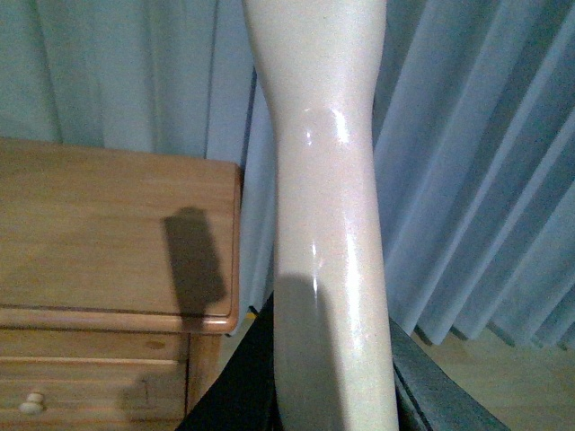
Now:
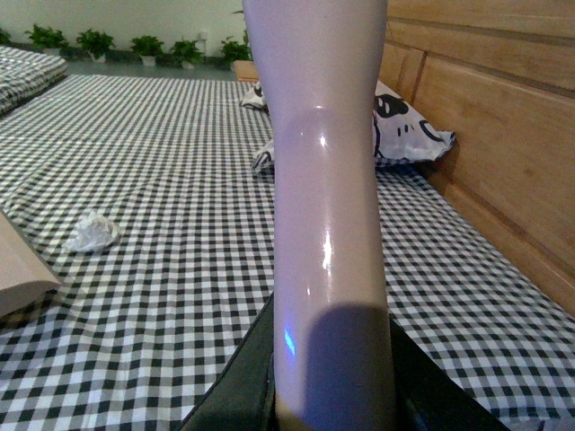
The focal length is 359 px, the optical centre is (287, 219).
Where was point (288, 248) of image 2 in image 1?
moved
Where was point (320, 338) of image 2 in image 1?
moved
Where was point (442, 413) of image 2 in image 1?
on the gripper
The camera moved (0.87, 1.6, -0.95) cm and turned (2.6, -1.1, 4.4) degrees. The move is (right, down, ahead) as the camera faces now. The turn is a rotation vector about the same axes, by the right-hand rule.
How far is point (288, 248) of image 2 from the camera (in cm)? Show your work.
In image 1: it moved, so can't triangulate
Depth by eye ≈ 7.5 cm
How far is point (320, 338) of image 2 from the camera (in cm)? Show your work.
In image 1: it moved, so can't triangulate
Depth by eye ≈ 6.6 cm
